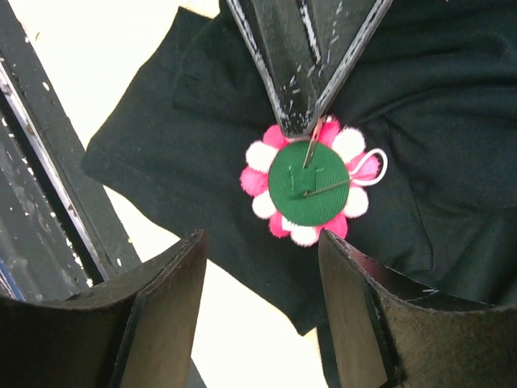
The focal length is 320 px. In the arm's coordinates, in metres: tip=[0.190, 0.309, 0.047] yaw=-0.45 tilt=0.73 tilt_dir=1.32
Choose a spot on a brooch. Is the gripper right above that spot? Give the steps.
Brooch: pixel (305, 183)
Where the gripper would land: (268, 227)
Error right in the picture ≈ 0.019 m
Error up in the picture ≈ 0.025 m
Picture right, in the arm's axes = (cos(yaw), sin(yaw)) = (cos(-0.45), sin(-0.45)) = (0.900, -0.435)
Picture up, in the arm's axes = (-sin(yaw), cos(yaw)) = (0.435, 0.900)
Move = error right × picture right + error up × picture up = 0.019 × (0.900, -0.435) + 0.025 × (0.435, 0.900) = (0.028, 0.014) m
Goal = tip + move = (0.190, 0.309) + (0.028, 0.014) = (0.218, 0.323) m
Length of the move = √(0.028² + 0.014²) = 0.031 m
Lined up (within 0.02 m)? 0.031 ≥ 0.02, so no
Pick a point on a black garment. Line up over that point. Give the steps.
Black garment: pixel (430, 92)
Where the gripper would land: (268, 227)
Error right in the picture ≈ 0.072 m
Error up in the picture ≈ 0.066 m
Picture right, in the arm's axes = (cos(yaw), sin(yaw)) = (cos(-0.45), sin(-0.45)) = (0.900, -0.435)
Picture up, in the arm's axes = (-sin(yaw), cos(yaw)) = (0.435, 0.900)
Move = error right × picture right + error up × picture up = 0.072 × (0.900, -0.435) + 0.066 × (0.435, 0.900) = (0.094, 0.028) m
Goal = tip + move = (0.190, 0.309) + (0.094, 0.028) = (0.284, 0.337) m
Length of the move = √(0.094² + 0.028²) = 0.098 m
Already lined up (within 0.02 m)? 0.098 ≥ 0.02, so no
